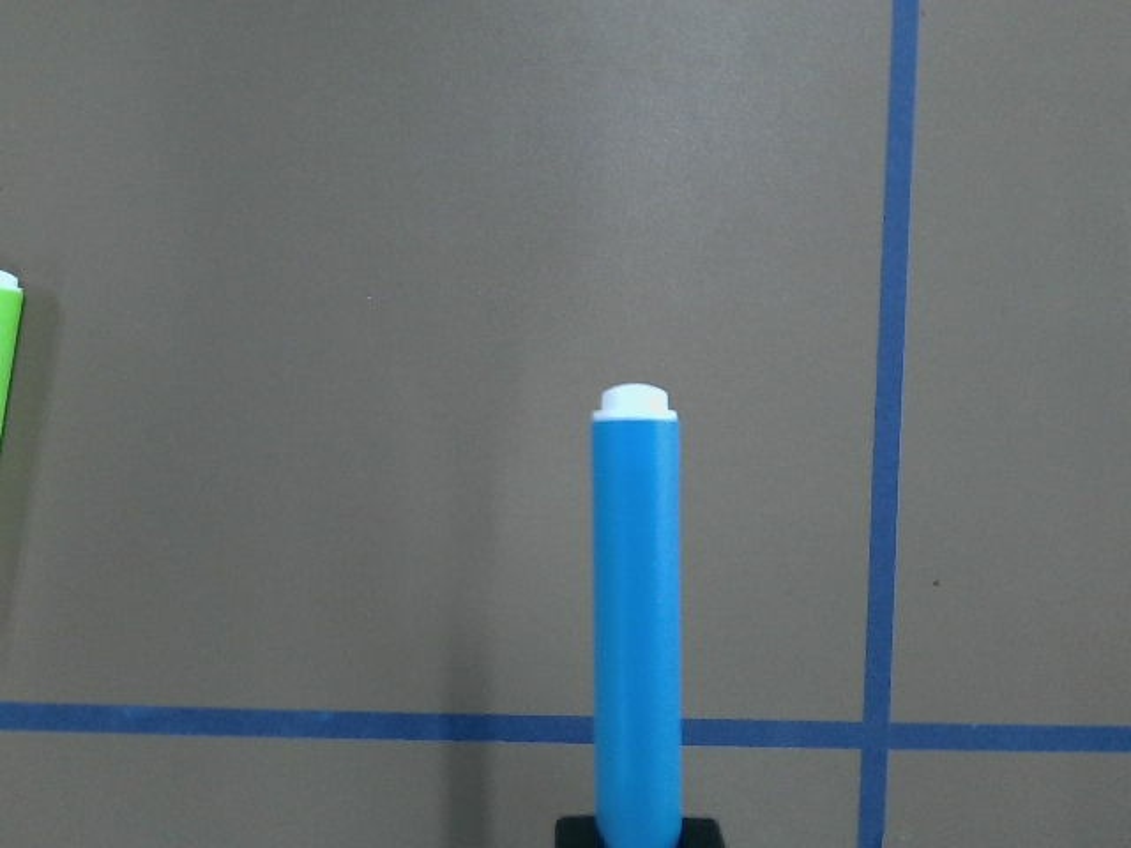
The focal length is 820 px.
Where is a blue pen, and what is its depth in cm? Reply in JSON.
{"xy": [633, 423], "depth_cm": 13.3}
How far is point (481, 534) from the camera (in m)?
0.296
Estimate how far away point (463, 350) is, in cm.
29.6
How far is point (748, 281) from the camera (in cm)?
30.2
